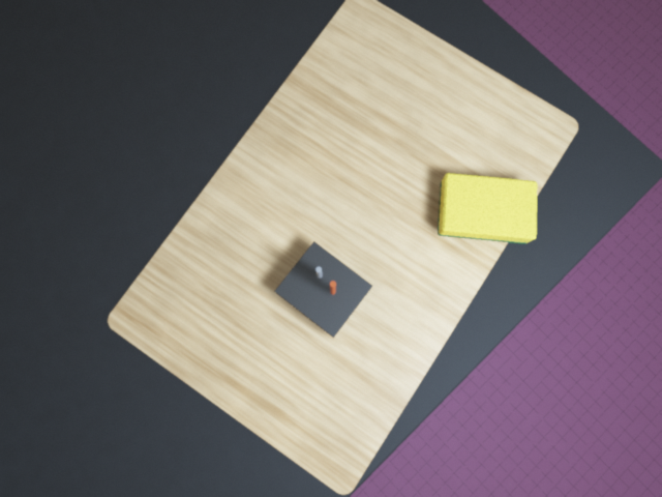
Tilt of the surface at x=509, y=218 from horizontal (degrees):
0
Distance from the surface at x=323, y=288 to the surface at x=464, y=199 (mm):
162
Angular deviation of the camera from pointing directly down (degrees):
11
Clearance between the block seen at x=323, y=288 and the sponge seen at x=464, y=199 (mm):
87
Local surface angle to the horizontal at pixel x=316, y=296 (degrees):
0
